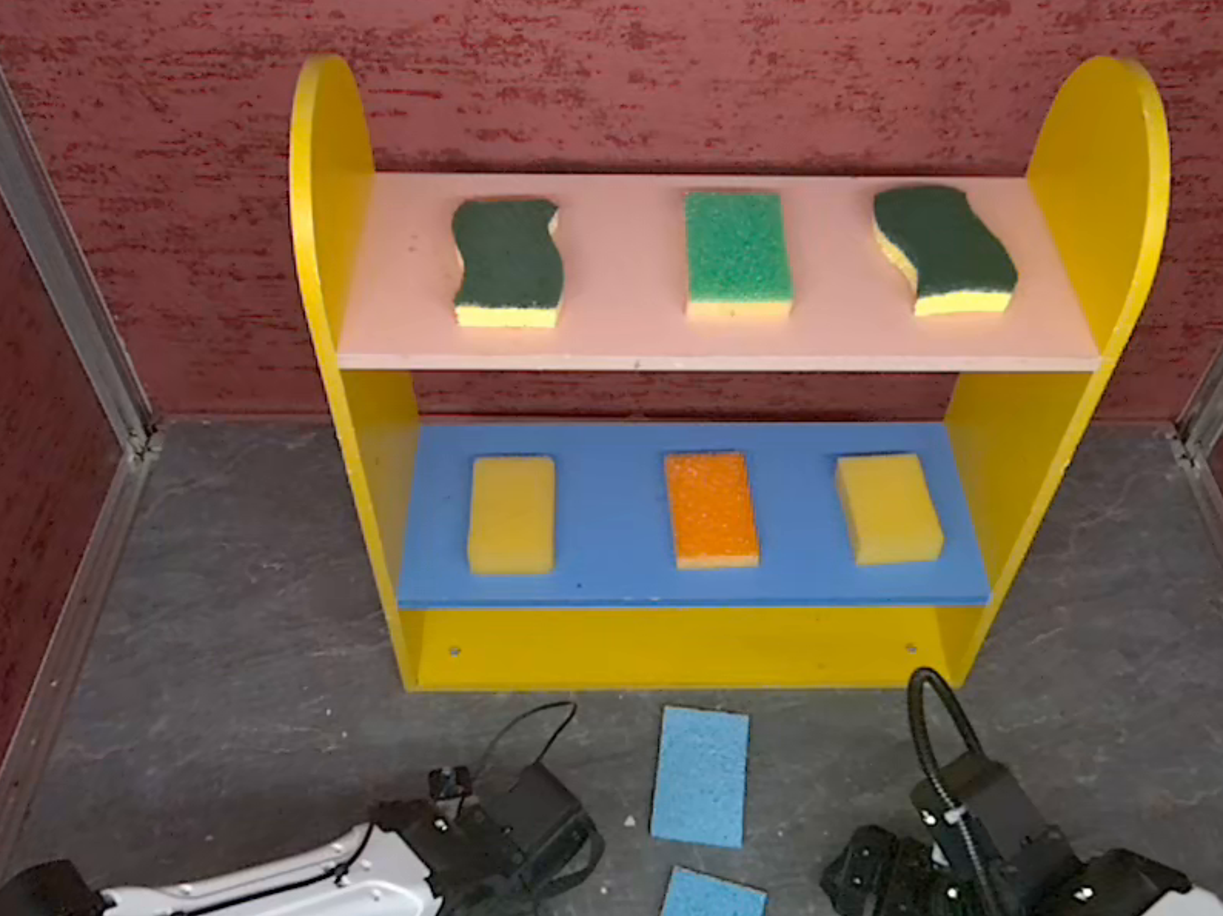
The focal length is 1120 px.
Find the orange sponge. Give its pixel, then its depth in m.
(713, 518), 0.943 m
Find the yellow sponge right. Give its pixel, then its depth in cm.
(894, 516), 93.7 cm
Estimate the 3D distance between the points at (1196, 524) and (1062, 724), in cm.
31.1
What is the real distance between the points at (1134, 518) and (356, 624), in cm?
79.8
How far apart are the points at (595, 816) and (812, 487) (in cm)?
34.2
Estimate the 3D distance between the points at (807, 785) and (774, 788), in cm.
3.0
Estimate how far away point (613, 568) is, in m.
0.927
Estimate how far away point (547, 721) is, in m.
1.009
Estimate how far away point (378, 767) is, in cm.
98.1
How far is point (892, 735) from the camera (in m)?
1.009
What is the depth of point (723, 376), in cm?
124.4
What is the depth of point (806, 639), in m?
1.043
